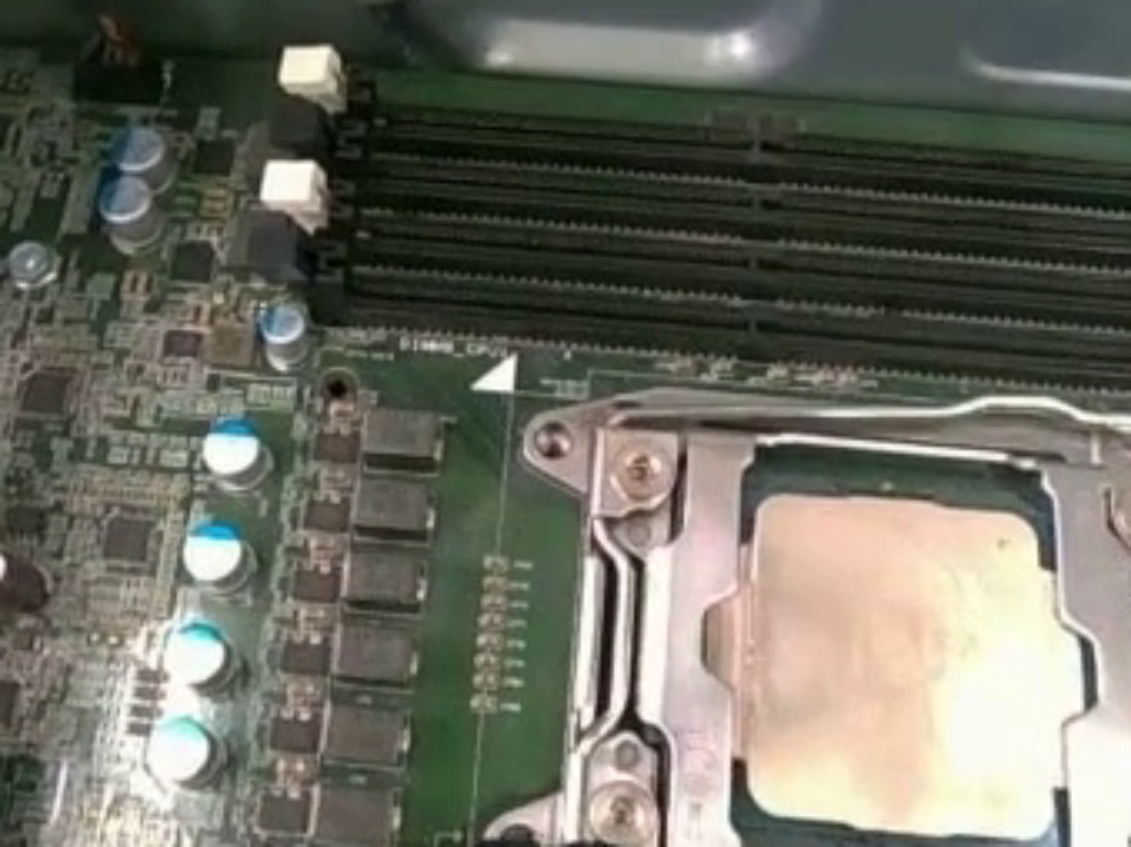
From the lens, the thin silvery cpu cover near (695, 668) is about 17.3 centimeters away.
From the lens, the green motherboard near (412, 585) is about 18.1 centimeters away.
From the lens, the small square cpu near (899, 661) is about 17.1 centimeters away.
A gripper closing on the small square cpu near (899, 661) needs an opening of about 4.9 centimeters.
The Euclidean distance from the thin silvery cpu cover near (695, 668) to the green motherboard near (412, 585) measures 3.9 centimeters.
